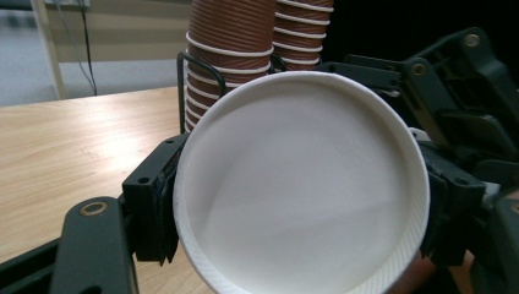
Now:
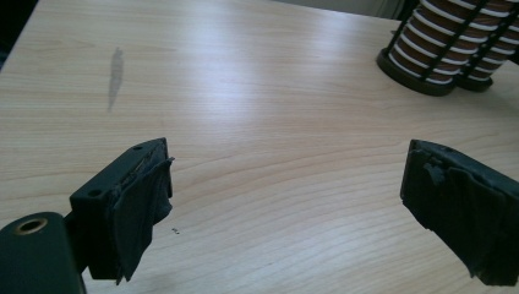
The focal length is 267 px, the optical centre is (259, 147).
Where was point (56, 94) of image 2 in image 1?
out of view
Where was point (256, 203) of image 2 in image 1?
out of view
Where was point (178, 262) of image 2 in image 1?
out of view
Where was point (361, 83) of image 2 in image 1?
hidden
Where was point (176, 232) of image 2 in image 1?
out of view
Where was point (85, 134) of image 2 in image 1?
out of view
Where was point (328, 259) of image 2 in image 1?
out of view
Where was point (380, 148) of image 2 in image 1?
out of view
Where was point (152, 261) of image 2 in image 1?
out of view
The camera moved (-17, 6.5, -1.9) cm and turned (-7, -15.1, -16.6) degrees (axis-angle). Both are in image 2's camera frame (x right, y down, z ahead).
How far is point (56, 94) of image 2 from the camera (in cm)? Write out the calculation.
Same point in image 1: out of view, so can't triangulate
Depth by eye: about 19.2 cm
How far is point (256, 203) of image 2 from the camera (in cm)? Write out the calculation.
Same point in image 1: out of view, so can't triangulate
Depth by eye: about 16.5 cm
